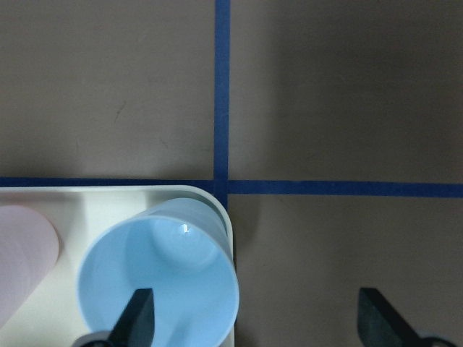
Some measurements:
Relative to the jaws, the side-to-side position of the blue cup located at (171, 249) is 5.6 centimeters left.
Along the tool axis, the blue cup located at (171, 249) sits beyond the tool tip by 7.3 centimeters.
